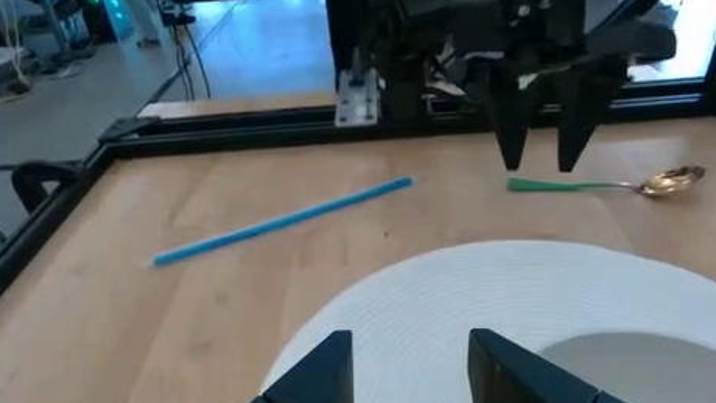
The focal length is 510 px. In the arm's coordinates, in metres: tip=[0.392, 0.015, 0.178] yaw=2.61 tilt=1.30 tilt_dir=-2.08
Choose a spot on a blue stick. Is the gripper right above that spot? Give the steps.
Blue stick: pixel (279, 223)
Going straight down, the gripper lands: below the picture
Error right in the picture: about -0.101 m
Error up in the picture: about 0.328 m
Picture right, in the arm's axes = (cos(yaw), sin(yaw)) = (cos(2.61), sin(2.61)) = (-0.862, 0.507)
Picture up, in the arm's axes = (-sin(yaw), cos(yaw)) = (-0.507, -0.862)
Move = error right * picture right + error up * picture up = -0.101 * (-0.862, 0.507) + 0.328 * (-0.507, -0.862) = (-0.079, -0.334) m
New position = tip + move = (0.392, 0.015) + (-0.079, -0.334) = (0.313, -0.319) m
Distance to move = sqrt((-0.079)^2 + (-0.334)^2) = 0.343 m
Lined up (within 0.02 m)? 0.343 >= 0.02, so no
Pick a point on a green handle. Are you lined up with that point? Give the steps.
Green handle: pixel (517, 184)
Going straight down, the gripper lands: below the picture
Error right in the picture: about 0.131 m
Error up in the picture: about 0.368 m
Picture right, in the arm's axes = (cos(yaw), sin(yaw)) = (cos(2.61), sin(2.61)) = (-0.862, 0.507)
Picture up, in the arm's axes = (-sin(yaw), cos(yaw)) = (-0.507, -0.862)
Move = error right * picture right + error up * picture up = 0.131 * (-0.862, 0.507) + 0.368 * (-0.507, -0.862) = (-0.299, -0.251) m
New position = tip + move = (0.392, 0.015) + (-0.299, -0.251) = (0.093, -0.236) m
Distance to move = sqrt((-0.299)^2 + (-0.251)^2) = 0.390 m
Lined up (within 0.02 m)? 0.390 >= 0.02, so no
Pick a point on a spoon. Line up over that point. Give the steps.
Spoon: pixel (670, 182)
Going straight down, the gripper lands: below the picture
Error right in the picture: about 0.259 m
Error up in the picture: about 0.333 m
Picture right, in the arm's axes = (cos(yaw), sin(yaw)) = (cos(2.61), sin(2.61)) = (-0.862, 0.507)
Picture up, in the arm's axes = (-sin(yaw), cos(yaw)) = (-0.507, -0.862)
Move = error right * picture right + error up * picture up = 0.259 * (-0.862, 0.507) + 0.333 * (-0.507, -0.862) = (-0.392, -0.156) m
New position = tip + move = (0.392, 0.015) + (-0.392, -0.156) = (0.000, -0.141) m
Distance to move = sqrt((-0.392)^2 + (-0.156)^2) = 0.422 m
Lined up already (within 0.02 m)? 0.422 >= 0.02, so no
